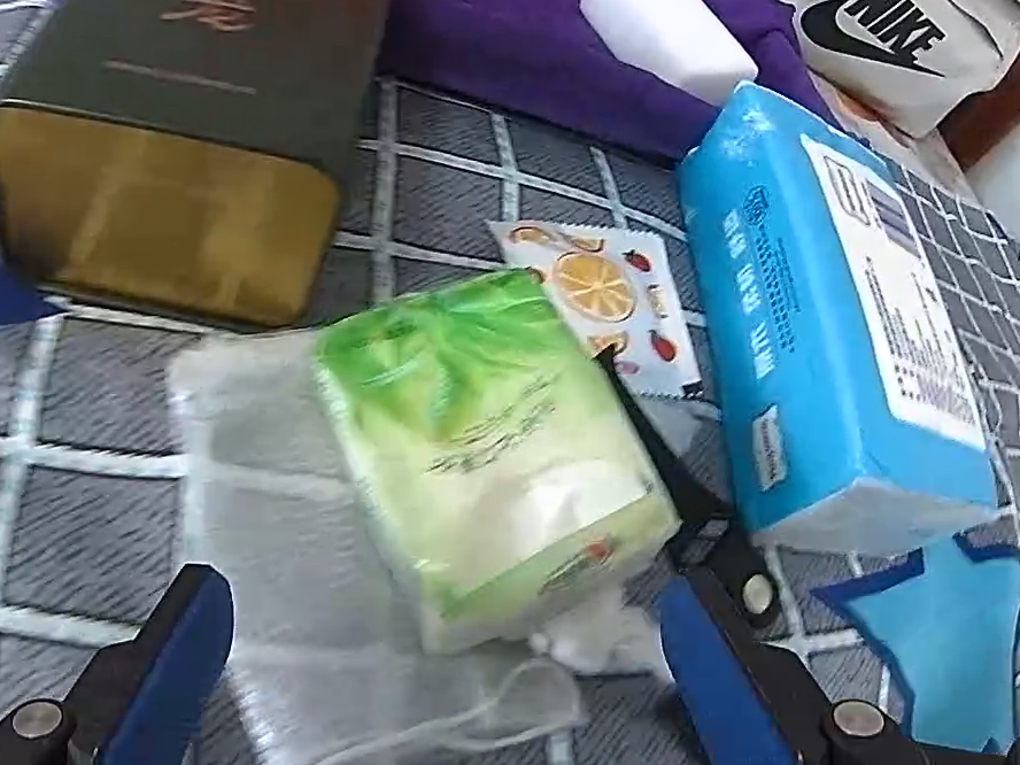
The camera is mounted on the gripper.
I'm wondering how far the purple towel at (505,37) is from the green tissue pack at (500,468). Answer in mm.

approx 159 mm

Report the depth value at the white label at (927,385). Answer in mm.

I'd say 179 mm.

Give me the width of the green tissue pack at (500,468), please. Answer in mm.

Probably around 58 mm.

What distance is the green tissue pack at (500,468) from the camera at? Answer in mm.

Around 141 mm.

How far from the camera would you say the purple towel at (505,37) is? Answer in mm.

Looks like 221 mm.

